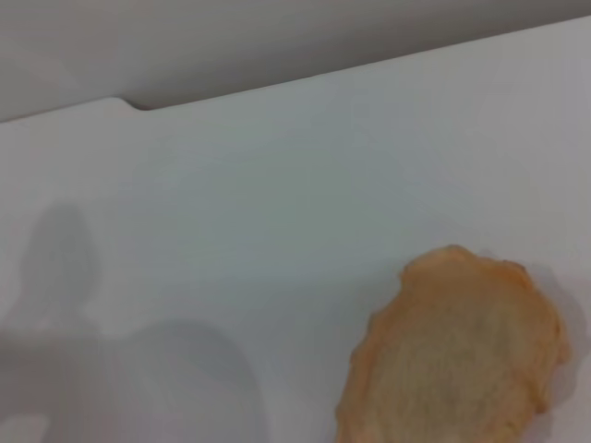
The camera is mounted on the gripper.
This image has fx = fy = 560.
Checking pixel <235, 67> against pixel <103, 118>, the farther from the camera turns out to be pixel <103, 118>.
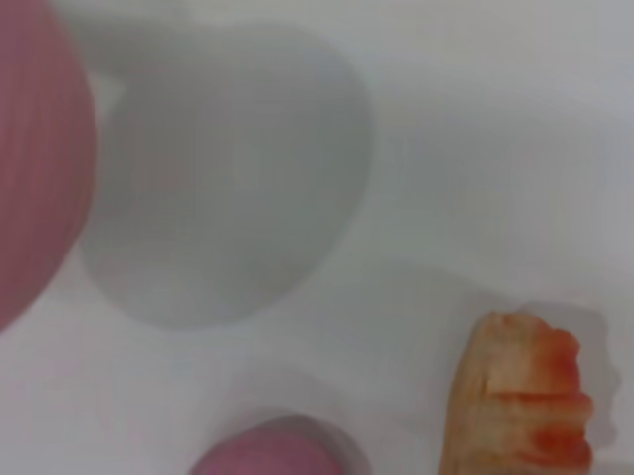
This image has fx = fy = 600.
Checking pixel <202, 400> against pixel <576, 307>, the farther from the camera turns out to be pixel <202, 400>.
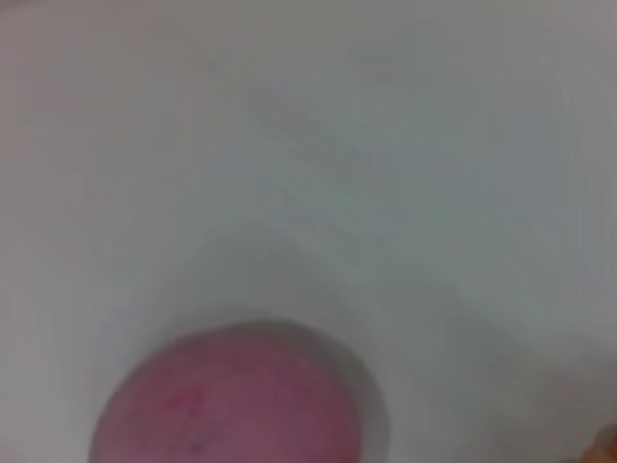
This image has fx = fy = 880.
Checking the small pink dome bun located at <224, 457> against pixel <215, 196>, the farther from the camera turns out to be pixel <215, 196>.
